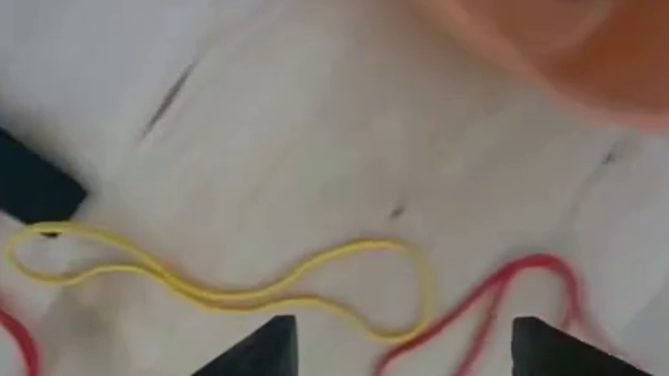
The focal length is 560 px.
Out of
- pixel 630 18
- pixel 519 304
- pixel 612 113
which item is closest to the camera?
pixel 612 113

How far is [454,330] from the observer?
0.20 m

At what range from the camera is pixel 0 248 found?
203 mm

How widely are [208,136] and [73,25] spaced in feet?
0.19

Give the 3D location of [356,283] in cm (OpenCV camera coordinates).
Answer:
(0.8, 3.5, 20.3)

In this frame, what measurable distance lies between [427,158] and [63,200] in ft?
0.41

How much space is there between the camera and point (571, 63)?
182mm

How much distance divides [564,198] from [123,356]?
172 millimetres

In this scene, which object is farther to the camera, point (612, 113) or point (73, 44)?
point (73, 44)

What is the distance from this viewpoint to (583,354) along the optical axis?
8.3 cm

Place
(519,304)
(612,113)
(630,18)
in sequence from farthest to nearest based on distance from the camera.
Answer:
(519,304), (630,18), (612,113)

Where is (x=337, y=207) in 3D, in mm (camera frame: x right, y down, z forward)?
(1, 7, 199)

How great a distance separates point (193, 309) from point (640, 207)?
0.17 metres

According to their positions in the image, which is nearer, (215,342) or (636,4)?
(636,4)

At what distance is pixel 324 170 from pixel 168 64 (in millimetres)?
63

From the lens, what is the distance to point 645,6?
0.591 feet

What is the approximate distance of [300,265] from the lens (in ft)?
0.66

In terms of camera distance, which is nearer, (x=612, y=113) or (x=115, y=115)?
(x=612, y=113)

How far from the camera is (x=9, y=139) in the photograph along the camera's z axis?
18.2 cm

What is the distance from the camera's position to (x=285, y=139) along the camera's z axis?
0.645 feet

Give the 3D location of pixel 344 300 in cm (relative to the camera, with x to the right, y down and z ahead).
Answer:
(0.3, 4.2, 20.4)

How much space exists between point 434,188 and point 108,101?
0.381 feet

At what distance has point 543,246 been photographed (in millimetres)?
199
